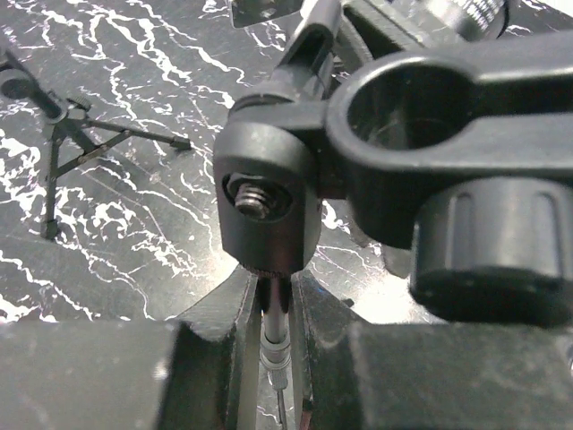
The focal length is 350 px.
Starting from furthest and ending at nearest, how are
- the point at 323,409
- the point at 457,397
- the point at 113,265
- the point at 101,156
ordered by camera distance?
1. the point at 101,156
2. the point at 113,265
3. the point at 323,409
4. the point at 457,397

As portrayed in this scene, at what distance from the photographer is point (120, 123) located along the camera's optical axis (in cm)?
40.8

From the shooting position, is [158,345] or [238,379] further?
[238,379]

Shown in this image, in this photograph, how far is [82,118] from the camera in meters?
0.32

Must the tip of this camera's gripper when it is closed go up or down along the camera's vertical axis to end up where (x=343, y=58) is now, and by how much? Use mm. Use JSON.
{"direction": "up", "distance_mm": 86}

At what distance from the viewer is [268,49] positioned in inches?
17.50

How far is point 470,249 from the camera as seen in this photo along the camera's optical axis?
0.04 m

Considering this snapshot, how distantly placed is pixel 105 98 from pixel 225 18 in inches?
7.32

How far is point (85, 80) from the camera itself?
423 mm

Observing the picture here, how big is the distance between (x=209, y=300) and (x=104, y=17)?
19.83 inches

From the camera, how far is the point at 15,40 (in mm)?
437

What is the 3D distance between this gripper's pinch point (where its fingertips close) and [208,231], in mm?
237

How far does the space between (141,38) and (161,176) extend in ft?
0.64

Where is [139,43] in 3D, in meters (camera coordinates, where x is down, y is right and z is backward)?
(-0.222, -0.179, -0.441)

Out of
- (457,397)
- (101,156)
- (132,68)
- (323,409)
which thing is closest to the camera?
(457,397)

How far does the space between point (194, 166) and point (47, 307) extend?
0.21 m

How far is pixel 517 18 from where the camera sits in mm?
473

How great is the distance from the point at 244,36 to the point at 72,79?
0.22m

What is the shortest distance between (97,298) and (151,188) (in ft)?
0.41

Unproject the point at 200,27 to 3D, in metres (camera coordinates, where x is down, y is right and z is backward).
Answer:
(-0.247, -0.102, -0.452)

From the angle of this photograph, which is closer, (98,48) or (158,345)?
(158,345)

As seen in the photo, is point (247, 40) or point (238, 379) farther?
point (247, 40)

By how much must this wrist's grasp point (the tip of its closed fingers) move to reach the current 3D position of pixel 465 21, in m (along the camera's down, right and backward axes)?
(-0.106, 0.085, -0.006)

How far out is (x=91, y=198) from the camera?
380 mm

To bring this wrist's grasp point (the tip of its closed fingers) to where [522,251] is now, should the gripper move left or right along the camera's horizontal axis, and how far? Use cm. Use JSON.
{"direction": "right", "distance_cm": 2.7}

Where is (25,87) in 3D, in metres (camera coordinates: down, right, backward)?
(-0.094, -0.183, -0.250)

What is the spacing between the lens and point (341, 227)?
1.244 feet
